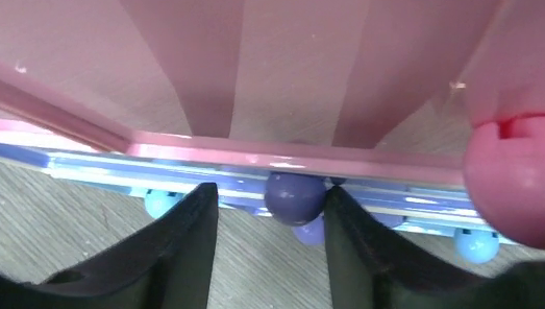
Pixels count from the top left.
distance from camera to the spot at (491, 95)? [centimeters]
6.2cm.

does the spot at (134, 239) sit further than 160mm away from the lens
No.

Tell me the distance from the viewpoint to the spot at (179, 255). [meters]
0.090m.

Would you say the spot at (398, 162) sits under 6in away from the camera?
Yes.

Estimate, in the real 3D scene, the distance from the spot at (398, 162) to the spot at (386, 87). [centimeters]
4.1cm.

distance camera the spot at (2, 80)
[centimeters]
7.4cm.

